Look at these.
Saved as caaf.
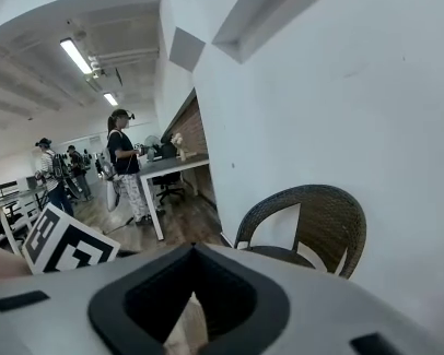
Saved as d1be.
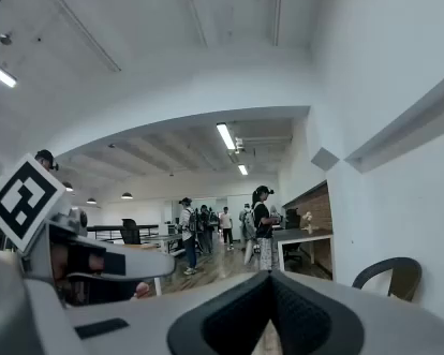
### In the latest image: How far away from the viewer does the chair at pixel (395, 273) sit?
Depth: 0.54 m.

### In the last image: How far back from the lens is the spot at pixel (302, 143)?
Looks like 2.65 m.

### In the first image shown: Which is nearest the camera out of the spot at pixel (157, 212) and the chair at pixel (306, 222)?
The nearer one is the chair at pixel (306, 222).

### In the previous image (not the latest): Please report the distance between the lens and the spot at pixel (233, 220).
Roughly 1.16 m.

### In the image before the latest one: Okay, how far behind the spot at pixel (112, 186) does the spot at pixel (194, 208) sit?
Approximately 0.71 m.

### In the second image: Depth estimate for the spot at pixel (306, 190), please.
Estimated at 2.57 m.

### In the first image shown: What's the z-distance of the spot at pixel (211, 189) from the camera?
Somewhere near 2.14 m.

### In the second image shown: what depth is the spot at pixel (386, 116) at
Approximately 0.58 m.

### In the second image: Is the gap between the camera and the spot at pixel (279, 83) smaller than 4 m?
Yes

